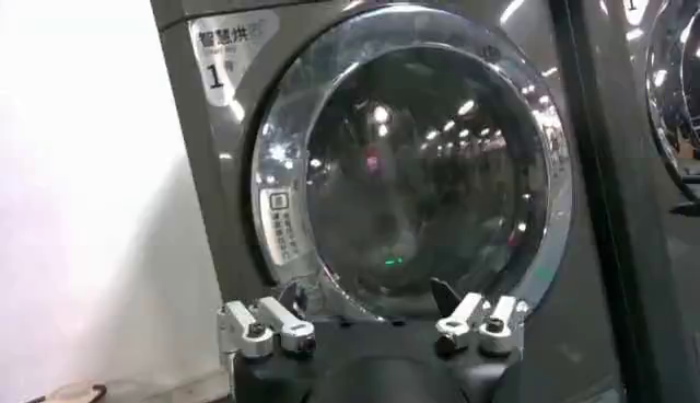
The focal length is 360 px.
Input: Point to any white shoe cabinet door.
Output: Not in this picture.
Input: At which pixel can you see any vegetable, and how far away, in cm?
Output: Vegetable not visible.
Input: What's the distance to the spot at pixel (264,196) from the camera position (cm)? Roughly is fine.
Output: Approx. 50 cm.
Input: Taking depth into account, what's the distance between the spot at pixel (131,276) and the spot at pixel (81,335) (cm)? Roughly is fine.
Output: Approx. 23 cm.
